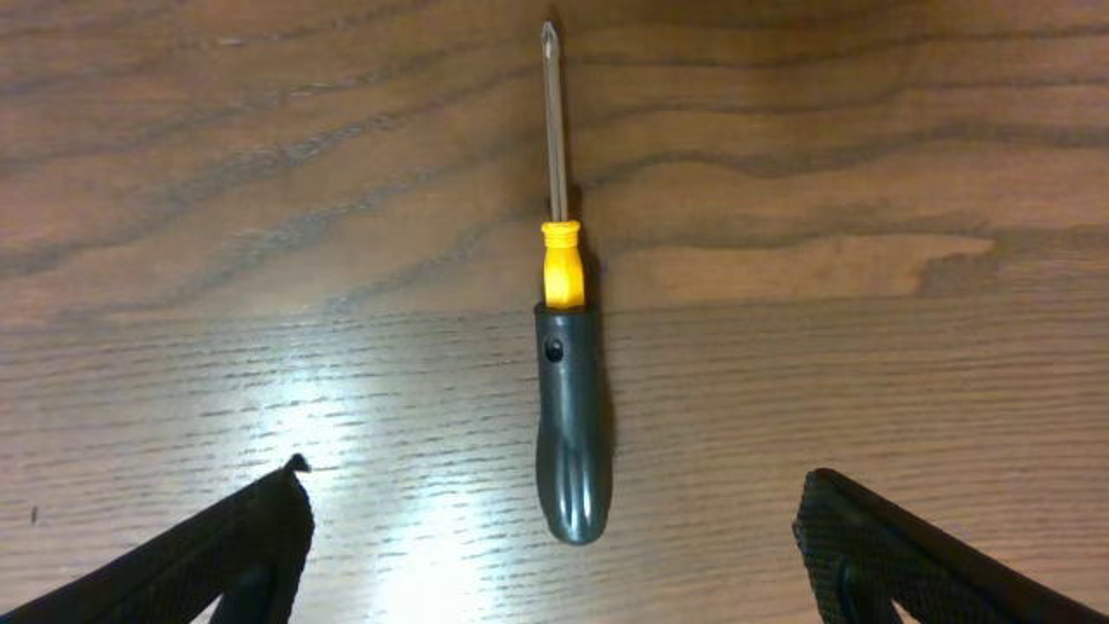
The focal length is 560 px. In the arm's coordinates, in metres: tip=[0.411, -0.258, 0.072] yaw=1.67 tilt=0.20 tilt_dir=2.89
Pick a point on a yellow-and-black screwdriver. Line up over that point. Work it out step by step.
Yellow-and-black screwdriver: at (572, 449)
Where the gripper would land: (533, 374)
Offset right in the image ~ 0.012 m
Offset up in the image ~ -0.022 m
Image right, in the arm's axes = (cos(yaw), sin(yaw)) = (cos(1.67), sin(1.67)) = (-0.099, 0.995)
Image up, in the arm's axes = (-sin(yaw), cos(yaw)) = (-0.995, -0.099)
Move = offset right * image right + offset up * image up = 0.012 * (-0.099, 0.995) + (-0.022) * (-0.995, -0.099) = (0.021, 0.014) m
Target = tip + move = (0.411, -0.258) + (0.021, 0.014) = (0.432, -0.244) m
Distance to move = sqrt(0.021**2 + 0.014**2) = 0.025 m
Already lined up (within 0.02 m)? 0.025 >= 0.02, so no
